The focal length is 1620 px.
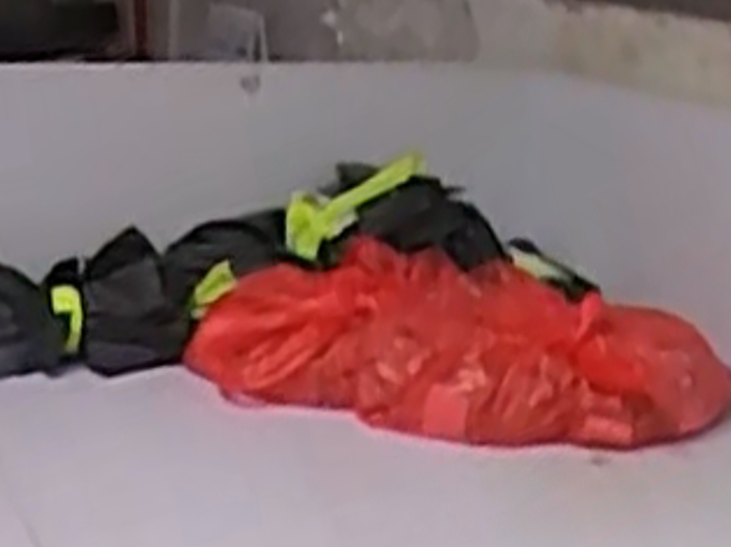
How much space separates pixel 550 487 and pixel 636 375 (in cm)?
10.7

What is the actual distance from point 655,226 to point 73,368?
1.772 feet

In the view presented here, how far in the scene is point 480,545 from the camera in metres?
1.30

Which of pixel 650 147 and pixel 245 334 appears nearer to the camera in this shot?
pixel 245 334

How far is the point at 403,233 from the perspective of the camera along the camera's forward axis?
145.6 centimetres

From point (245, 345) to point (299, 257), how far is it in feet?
0.38

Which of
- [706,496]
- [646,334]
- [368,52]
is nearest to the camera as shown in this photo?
[706,496]

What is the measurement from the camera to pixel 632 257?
4.953ft

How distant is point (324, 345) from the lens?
1.30 metres

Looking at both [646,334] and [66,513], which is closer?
[646,334]

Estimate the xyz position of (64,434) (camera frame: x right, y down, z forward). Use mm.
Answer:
(-268, 142, 1455)

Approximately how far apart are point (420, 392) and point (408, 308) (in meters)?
0.09

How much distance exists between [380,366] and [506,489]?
0.449 feet

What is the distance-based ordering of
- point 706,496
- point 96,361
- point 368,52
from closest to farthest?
point 706,496 < point 96,361 < point 368,52

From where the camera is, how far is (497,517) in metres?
1.27

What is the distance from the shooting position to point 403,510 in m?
1.34

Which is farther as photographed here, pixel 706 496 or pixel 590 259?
pixel 590 259

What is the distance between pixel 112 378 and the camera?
142.8 centimetres

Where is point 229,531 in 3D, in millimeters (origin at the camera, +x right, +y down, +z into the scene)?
(-120, 228, 1446)

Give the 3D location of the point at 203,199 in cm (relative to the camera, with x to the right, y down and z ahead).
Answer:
(-18.4, -8.5, 184.6)

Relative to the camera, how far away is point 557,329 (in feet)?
4.14

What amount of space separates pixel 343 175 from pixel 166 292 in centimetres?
26.4

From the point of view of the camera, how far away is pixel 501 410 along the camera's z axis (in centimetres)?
123.9
